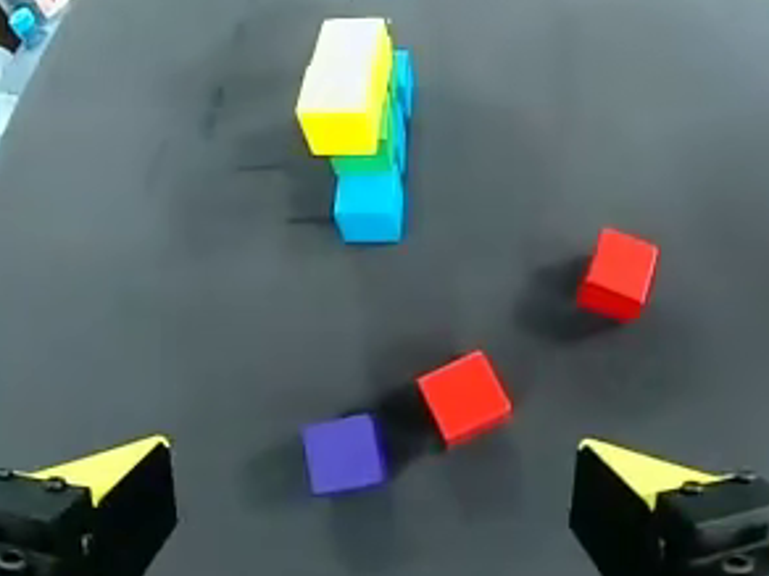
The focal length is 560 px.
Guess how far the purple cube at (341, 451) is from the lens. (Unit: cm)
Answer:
about 22.0 centimetres
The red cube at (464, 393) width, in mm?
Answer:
about 31 millimetres
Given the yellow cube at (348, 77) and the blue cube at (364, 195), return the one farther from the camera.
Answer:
the blue cube
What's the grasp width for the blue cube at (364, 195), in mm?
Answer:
about 34 millimetres
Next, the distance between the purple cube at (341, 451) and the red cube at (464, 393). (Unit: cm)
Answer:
about 5.7 centimetres
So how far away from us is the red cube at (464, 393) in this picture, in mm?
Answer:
about 225 millimetres
